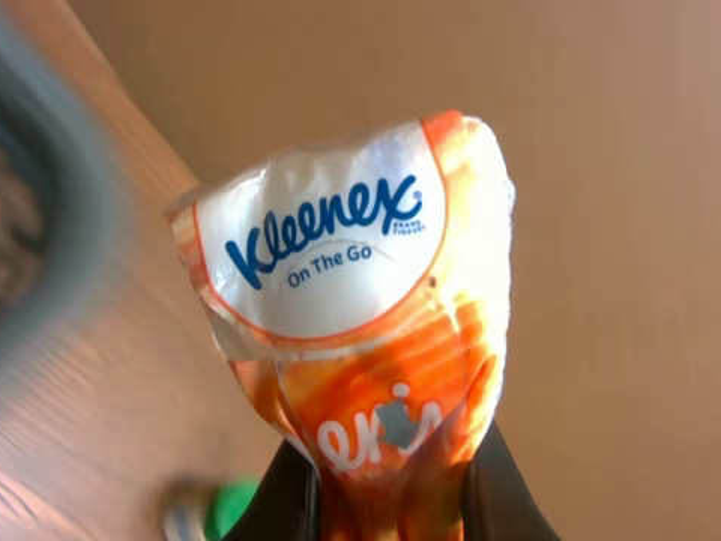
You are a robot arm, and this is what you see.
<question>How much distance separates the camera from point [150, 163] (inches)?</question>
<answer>23.0in</answer>
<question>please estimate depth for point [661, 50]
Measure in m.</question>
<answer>0.432m</answer>
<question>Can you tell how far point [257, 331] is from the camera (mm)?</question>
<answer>74mm</answer>
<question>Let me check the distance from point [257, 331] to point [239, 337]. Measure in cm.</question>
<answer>0.4cm</answer>
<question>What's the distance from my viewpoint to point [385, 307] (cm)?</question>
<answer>7.0cm</answer>
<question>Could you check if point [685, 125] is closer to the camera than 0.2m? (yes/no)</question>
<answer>No</answer>
